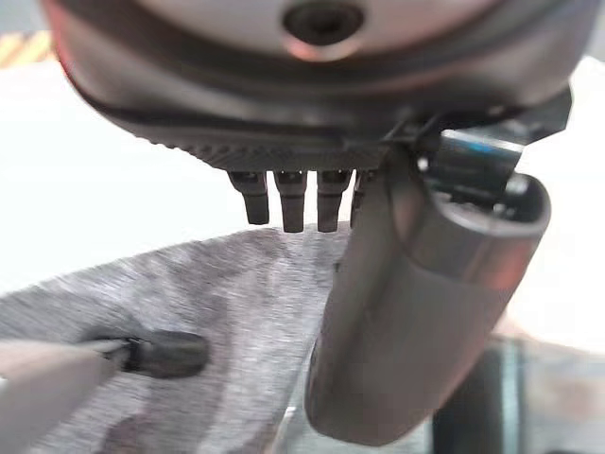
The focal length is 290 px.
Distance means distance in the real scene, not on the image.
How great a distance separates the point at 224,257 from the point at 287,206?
1.238ft

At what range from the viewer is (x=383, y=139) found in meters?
0.057

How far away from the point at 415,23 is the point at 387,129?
1.7cm

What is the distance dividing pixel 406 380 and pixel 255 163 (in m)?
0.065

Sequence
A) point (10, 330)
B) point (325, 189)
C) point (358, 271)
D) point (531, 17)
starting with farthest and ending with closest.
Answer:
point (10, 330), point (325, 189), point (358, 271), point (531, 17)

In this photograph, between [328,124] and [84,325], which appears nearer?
[328,124]

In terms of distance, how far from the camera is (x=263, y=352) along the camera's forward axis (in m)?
0.484

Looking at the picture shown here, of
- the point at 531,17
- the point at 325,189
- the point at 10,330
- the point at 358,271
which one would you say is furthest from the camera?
the point at 10,330

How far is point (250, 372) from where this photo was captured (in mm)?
477

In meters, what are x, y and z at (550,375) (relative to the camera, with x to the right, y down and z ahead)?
(0.202, 0.117, 0.244)

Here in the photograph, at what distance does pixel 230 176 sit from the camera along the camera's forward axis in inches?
4.72

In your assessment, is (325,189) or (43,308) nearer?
(325,189)

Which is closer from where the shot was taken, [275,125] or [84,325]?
[275,125]

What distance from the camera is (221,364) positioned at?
476mm

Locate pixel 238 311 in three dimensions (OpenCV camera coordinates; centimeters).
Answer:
(-13.6, 12.7, 49.9)

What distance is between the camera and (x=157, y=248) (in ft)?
1.562

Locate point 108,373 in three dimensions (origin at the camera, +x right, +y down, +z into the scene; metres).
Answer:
(-0.273, 0.175, 0.373)

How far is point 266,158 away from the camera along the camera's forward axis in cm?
7.1

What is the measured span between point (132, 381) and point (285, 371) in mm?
232

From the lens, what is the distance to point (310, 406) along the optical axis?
3.71 inches

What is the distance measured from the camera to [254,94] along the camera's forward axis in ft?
0.167

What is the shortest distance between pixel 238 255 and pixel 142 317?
0.177 m

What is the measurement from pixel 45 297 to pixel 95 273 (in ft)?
0.227
